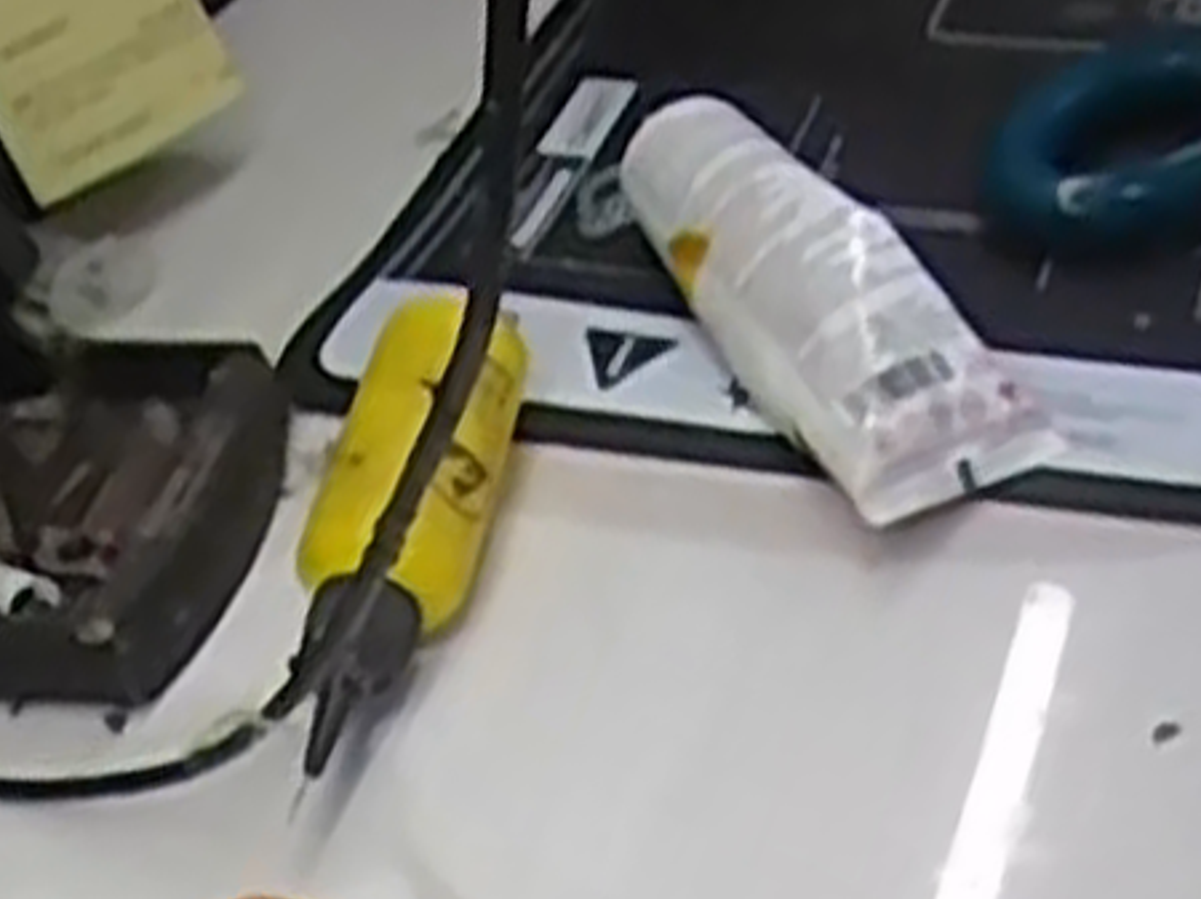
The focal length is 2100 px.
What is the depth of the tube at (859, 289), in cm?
51.0
